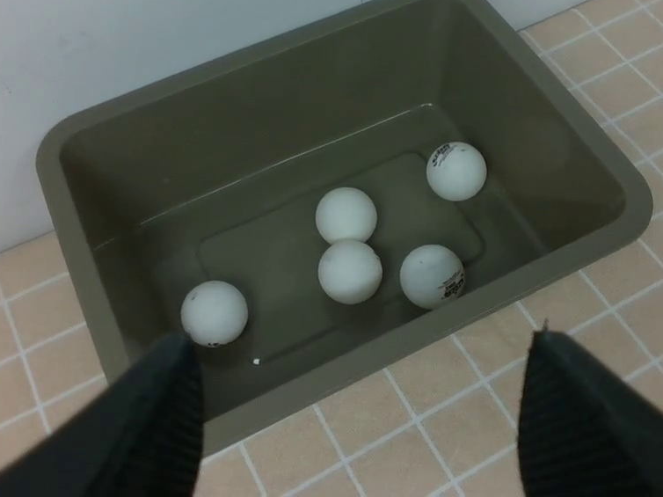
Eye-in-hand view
1. What's the distance from my viewpoint to the box at pixel (x=621, y=215)? No need to be exact. Answer in a sentence.
The photo places the box at pixel (x=621, y=215) at a depth of 44 centimetres.
2. Before I do anything, I need to know how wide the box at pixel (x=621, y=215) is. No need to be exact. Answer in a sentence.
The real width of the box at pixel (x=621, y=215) is roughly 31 centimetres.
